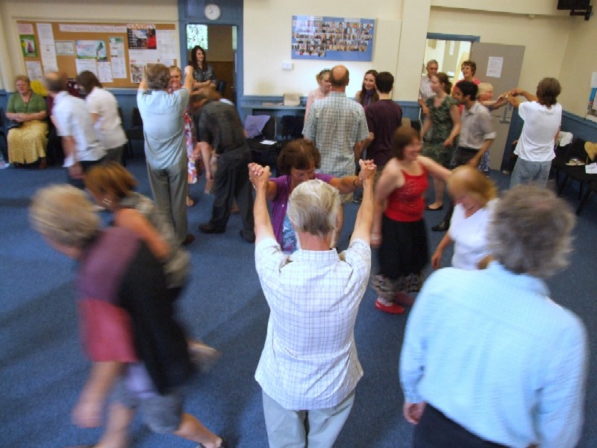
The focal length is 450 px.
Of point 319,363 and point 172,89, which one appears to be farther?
point 172,89

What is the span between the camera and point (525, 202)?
1087 millimetres

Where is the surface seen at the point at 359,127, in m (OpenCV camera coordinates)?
(0.49, -0.78, 3.63)

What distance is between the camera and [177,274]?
1869 millimetres

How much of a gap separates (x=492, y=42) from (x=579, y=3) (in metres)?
1.21

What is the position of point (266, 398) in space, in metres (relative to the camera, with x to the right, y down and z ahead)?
(-0.11, 0.61, 1.57)

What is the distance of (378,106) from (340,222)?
2.80m

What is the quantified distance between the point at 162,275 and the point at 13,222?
13.1 ft

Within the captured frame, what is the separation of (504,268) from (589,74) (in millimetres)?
6838

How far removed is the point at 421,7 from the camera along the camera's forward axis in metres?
6.61

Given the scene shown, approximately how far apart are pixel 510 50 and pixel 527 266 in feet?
22.6

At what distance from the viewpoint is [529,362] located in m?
1.05

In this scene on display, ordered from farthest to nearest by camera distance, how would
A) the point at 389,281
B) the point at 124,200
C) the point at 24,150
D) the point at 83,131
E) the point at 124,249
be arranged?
the point at 24,150 → the point at 83,131 → the point at 389,281 → the point at 124,200 → the point at 124,249

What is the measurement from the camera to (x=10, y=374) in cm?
252

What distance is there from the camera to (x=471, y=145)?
4.48 metres

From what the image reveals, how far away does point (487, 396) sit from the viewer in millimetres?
1117

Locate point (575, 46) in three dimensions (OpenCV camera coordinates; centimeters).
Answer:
(422, -270, 687)

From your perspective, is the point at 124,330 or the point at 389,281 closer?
the point at 124,330

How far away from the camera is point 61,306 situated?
124 inches

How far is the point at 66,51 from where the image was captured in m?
6.74

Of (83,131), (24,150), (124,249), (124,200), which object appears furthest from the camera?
(24,150)

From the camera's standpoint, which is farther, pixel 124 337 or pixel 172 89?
pixel 172 89

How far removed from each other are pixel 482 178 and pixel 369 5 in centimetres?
536
